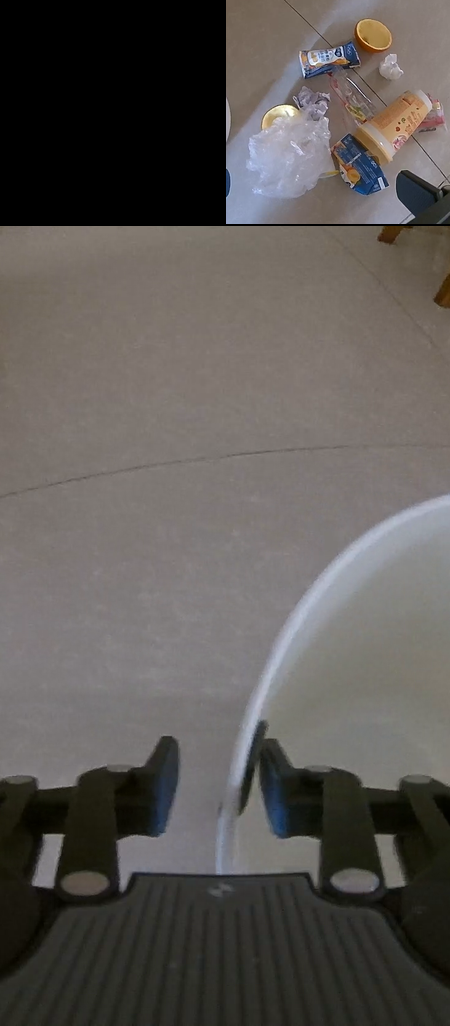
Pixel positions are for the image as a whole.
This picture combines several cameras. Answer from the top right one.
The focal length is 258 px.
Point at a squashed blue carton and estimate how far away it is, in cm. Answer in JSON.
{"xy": [359, 168], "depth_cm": 43.2}
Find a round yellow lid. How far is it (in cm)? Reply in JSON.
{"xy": [279, 114], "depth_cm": 44.6}
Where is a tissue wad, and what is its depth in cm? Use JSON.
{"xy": [390, 67], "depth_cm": 47.1}
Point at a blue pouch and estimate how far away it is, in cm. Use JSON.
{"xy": [330, 57], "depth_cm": 46.1}
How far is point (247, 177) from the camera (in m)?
0.47
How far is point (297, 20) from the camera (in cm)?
52.9
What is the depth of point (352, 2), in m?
0.53
